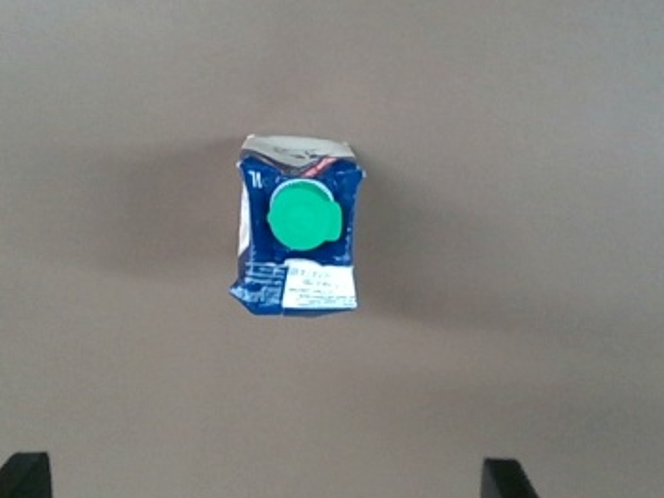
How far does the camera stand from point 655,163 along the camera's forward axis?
0.543 meters

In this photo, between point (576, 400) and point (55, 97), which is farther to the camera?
point (576, 400)

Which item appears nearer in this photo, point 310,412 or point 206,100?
point 206,100

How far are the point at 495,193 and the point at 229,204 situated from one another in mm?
198

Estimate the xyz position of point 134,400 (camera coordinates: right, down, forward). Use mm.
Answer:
(-153, 117, 571)

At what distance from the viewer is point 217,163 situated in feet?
1.756

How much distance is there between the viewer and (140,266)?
21.63 inches

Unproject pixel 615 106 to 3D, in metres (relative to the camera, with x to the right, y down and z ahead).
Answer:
(0.209, -0.105, 0.534)

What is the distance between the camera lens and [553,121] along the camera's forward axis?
535 mm

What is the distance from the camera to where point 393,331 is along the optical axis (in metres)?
0.564

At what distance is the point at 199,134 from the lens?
0.531 m

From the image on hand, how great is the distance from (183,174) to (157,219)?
0.040 metres

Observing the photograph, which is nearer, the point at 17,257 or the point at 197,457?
the point at 17,257

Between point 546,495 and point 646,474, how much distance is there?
8.1 centimetres

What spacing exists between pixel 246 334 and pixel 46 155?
20.0 centimetres

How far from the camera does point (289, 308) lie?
13.79 inches

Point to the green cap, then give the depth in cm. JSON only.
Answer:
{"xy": [300, 217], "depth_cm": 34.2}

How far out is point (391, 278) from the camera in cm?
55.6
